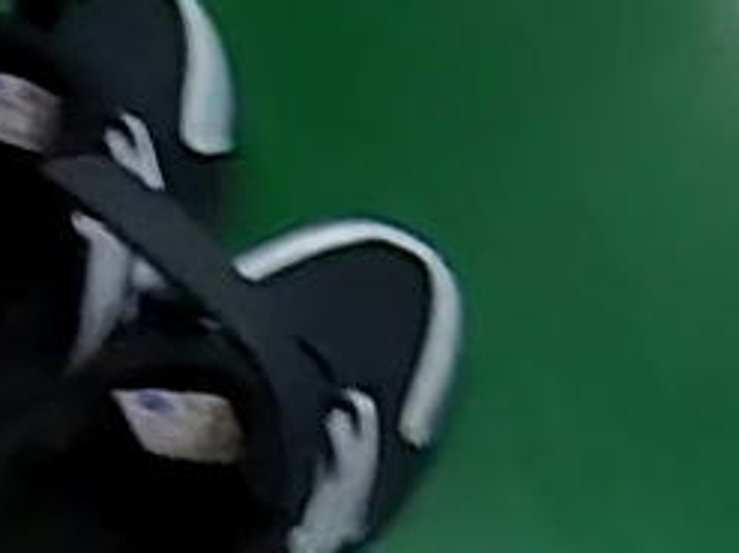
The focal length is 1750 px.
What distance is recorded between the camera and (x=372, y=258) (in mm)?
499

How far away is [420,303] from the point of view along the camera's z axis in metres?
0.497

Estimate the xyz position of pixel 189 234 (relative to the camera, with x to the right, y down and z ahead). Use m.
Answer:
(-0.043, -0.010, 0.417)

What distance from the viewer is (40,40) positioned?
1.432 feet

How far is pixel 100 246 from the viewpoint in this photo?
1.538 ft

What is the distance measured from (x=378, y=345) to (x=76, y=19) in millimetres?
150

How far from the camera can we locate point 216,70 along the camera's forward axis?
53.0 cm

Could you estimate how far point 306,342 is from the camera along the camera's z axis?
18.47 inches

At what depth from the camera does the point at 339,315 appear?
19.21 inches

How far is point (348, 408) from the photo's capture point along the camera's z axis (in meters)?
0.455

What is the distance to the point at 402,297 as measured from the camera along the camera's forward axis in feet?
1.625

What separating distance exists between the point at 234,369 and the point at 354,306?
10.5 cm

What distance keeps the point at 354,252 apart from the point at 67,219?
0.085 metres

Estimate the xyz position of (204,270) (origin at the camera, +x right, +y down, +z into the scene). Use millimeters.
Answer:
(-40, -1, 417)

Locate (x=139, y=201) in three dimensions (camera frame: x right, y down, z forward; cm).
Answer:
(-5.5, -1.8, 41.0)
